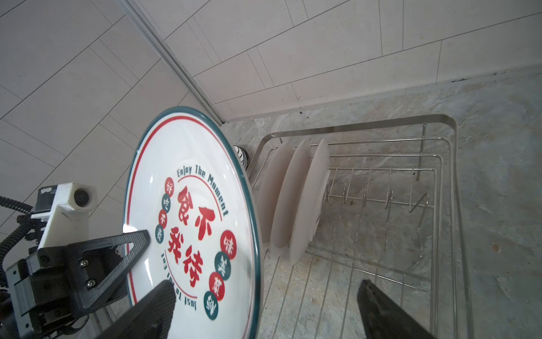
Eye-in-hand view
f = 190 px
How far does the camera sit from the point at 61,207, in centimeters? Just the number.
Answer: 22.1
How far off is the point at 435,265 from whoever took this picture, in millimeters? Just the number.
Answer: 256
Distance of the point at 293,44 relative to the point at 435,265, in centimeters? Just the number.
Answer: 50.5
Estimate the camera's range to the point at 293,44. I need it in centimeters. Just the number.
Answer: 47.9
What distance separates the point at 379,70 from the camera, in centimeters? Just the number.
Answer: 44.5
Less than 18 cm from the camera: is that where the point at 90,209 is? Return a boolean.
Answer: False
